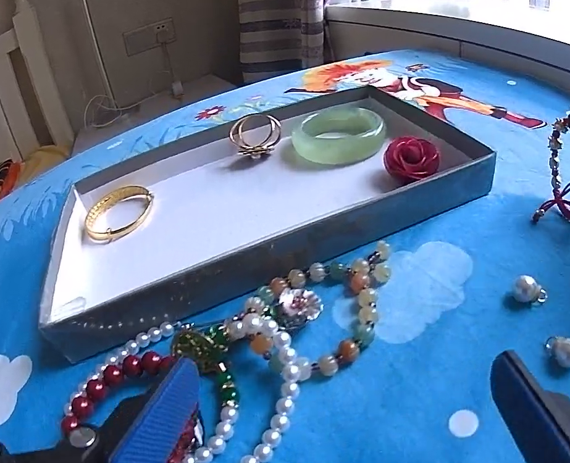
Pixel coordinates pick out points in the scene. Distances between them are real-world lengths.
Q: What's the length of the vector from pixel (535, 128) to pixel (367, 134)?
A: The distance is about 18.0cm.
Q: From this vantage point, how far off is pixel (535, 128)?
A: Maybe 30.0cm.
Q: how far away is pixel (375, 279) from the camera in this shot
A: That's 19.4cm.
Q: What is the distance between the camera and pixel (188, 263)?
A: Maybe 22.9cm.
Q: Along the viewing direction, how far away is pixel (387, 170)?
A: The depth is 24.8cm.
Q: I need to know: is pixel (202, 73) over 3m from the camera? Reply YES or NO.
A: NO
